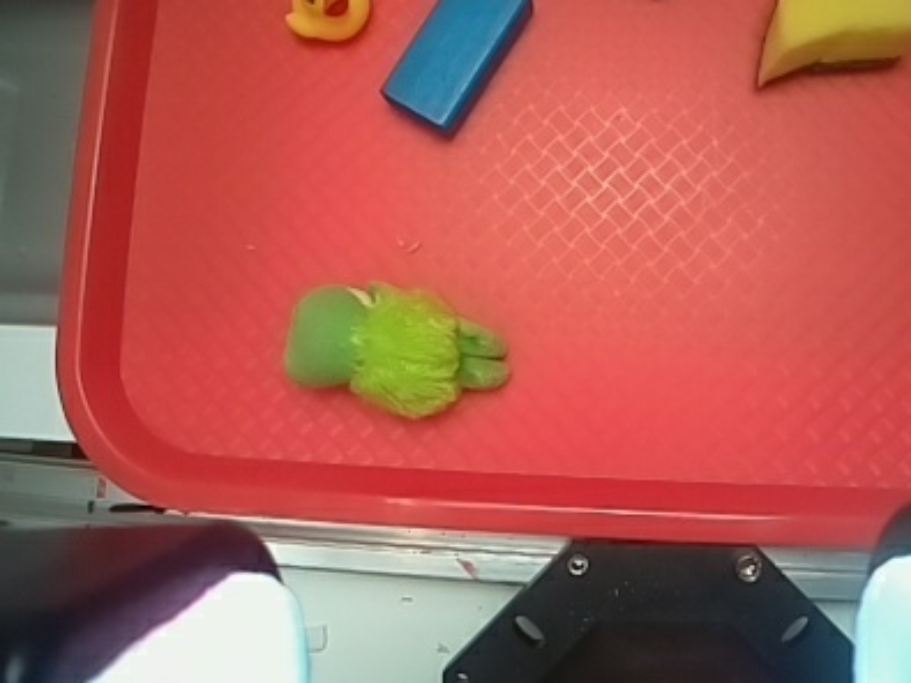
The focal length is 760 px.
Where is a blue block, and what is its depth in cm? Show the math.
Position in the image: (460, 49)
Endpoints: (422, 23), (492, 68)
Apparent span = √((492 − 422)² + (68 − 23)²) = 83 px
Actual span ≈ 3.7 cm
Distance = focal length × actual span / apparent span = 760 × 3.7 / 83 = 33.9 cm
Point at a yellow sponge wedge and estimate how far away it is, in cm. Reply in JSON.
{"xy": [852, 10], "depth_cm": 30.4}
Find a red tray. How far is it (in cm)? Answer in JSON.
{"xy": [773, 310], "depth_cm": 32.0}
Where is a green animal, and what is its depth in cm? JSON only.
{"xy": [397, 349], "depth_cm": 29.9}
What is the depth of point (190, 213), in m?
0.326
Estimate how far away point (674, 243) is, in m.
0.322
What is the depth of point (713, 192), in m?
0.324
